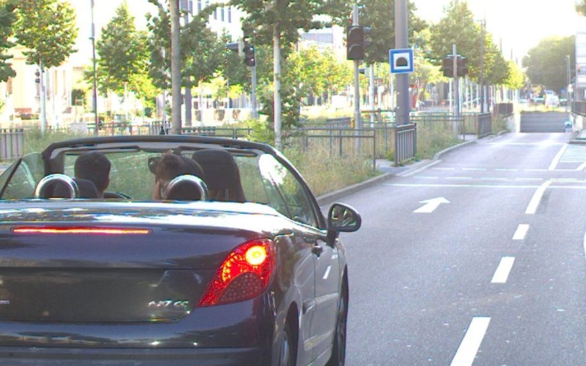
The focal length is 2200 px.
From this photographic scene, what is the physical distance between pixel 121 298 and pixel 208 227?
0.46 meters

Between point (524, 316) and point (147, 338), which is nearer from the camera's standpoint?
point (147, 338)

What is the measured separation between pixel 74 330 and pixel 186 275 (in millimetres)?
502

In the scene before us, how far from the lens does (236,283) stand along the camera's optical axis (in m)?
9.02

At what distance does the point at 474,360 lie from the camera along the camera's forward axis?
12967 mm

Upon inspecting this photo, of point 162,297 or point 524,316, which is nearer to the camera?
point 162,297

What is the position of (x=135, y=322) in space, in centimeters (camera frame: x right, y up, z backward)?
(-63, -56, -887)

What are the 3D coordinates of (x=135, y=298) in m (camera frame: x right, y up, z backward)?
(-0.62, -0.45, -8.76)

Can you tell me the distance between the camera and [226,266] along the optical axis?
8.89 metres

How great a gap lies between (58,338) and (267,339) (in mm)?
841

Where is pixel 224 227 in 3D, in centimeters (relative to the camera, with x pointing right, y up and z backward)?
(-28, -18, -906)

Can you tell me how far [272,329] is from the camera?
8.97 meters

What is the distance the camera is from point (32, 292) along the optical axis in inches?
350

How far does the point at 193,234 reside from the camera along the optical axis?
8957mm

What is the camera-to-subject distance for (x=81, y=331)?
8.87 metres

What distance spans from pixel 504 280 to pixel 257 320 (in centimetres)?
985

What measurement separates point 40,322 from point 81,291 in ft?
0.66

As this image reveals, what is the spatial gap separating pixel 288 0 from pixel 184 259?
3011 cm

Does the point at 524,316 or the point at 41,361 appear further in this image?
the point at 524,316

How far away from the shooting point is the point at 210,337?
8.81 metres

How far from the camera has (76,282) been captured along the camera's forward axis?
8.91m
